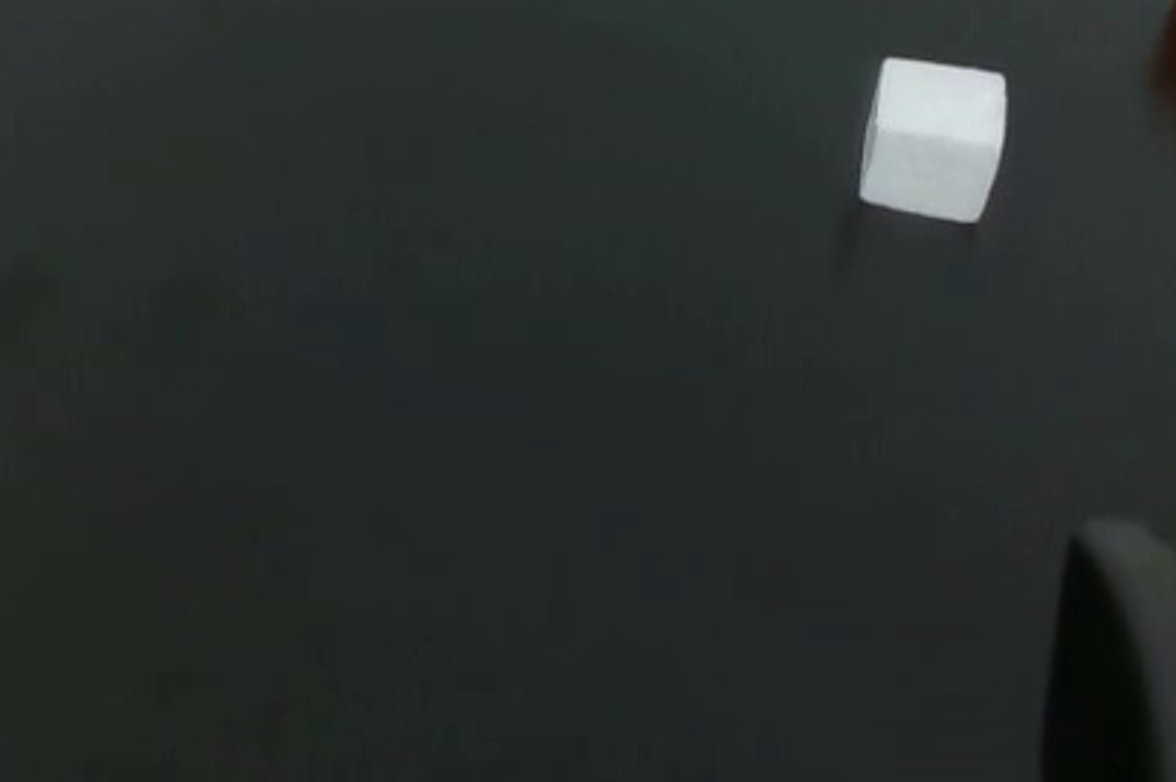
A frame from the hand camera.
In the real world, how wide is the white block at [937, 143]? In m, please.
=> 0.035
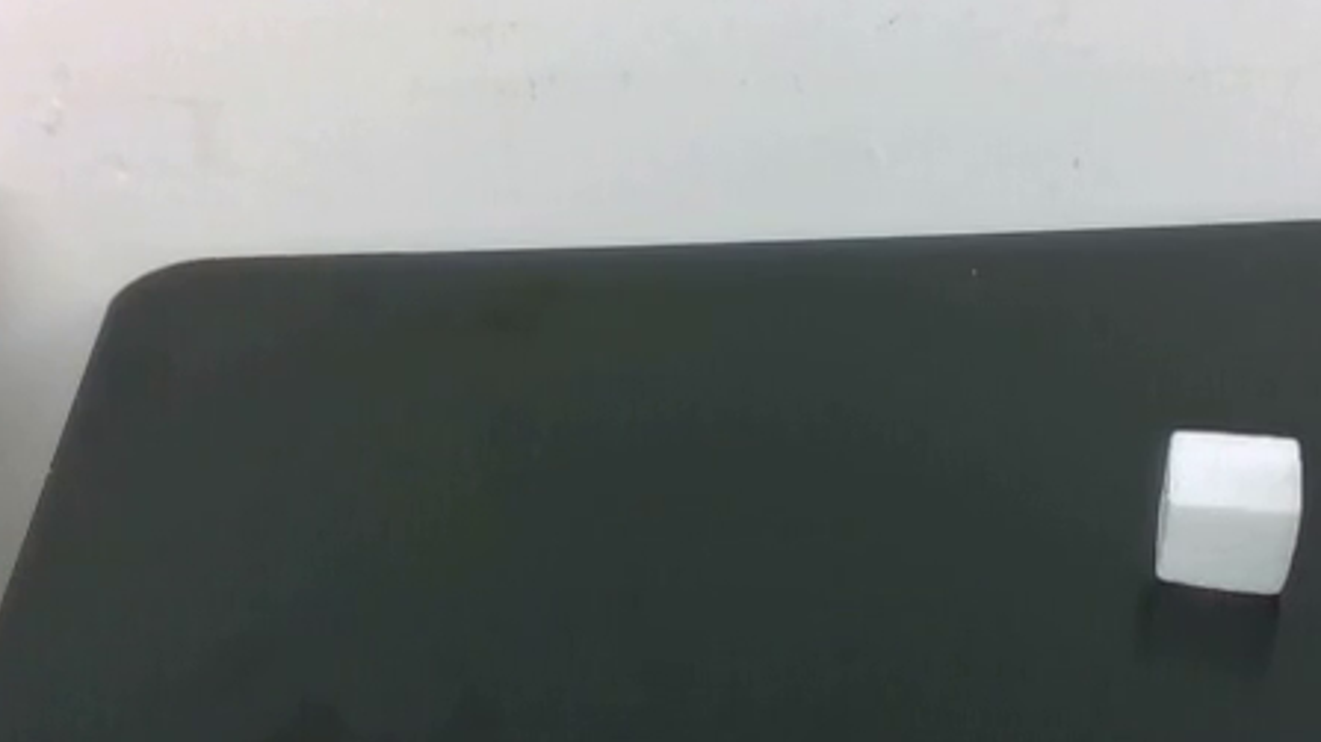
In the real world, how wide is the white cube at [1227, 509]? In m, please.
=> 0.034
